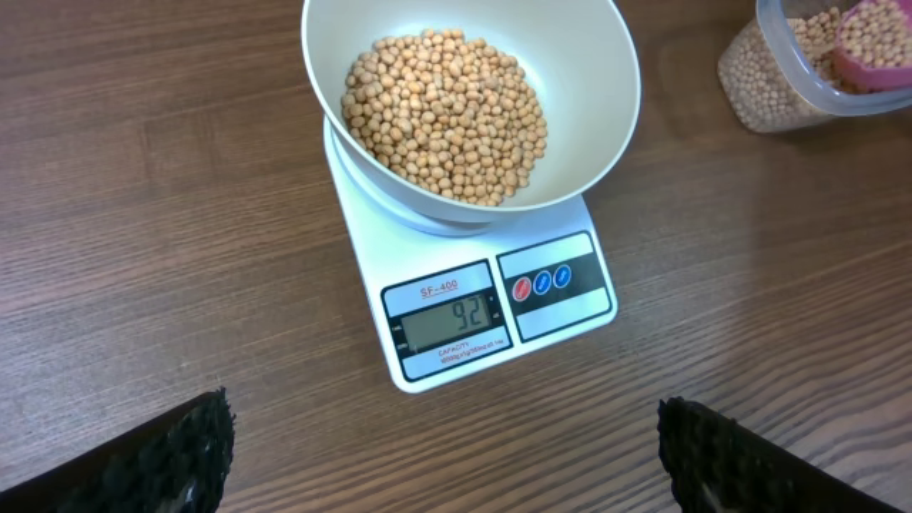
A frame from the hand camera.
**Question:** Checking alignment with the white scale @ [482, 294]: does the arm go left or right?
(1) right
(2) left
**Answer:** (1) right

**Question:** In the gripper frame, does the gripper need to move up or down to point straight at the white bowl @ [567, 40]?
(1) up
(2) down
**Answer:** (1) up

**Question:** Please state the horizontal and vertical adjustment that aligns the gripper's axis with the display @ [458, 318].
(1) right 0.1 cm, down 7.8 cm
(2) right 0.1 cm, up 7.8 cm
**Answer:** (1) right 0.1 cm, down 7.8 cm

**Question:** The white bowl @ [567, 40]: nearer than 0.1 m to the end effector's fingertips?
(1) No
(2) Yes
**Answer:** (1) No

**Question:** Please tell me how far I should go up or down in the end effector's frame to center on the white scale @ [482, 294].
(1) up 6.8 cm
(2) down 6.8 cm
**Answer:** (2) down 6.8 cm

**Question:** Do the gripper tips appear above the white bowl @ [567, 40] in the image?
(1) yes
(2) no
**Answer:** (2) no

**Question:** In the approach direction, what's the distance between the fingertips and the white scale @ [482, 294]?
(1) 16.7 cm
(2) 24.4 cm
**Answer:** (1) 16.7 cm

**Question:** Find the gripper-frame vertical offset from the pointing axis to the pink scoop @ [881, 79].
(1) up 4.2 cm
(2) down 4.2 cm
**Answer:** (1) up 4.2 cm

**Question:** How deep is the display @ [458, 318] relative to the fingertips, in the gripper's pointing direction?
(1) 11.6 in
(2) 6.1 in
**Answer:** (2) 6.1 in

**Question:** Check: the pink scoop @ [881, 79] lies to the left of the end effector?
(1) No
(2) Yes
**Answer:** (1) No

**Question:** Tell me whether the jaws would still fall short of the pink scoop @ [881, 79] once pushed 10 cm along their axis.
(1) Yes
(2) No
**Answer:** (1) Yes

